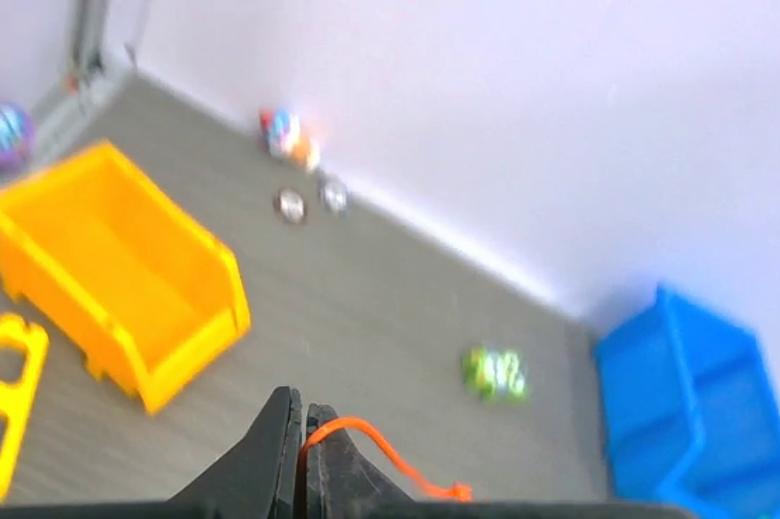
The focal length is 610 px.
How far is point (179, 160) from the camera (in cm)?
61.6
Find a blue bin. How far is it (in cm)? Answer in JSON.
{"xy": [674, 454], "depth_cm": 57.9}
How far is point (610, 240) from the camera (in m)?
0.694
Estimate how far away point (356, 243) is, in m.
0.664
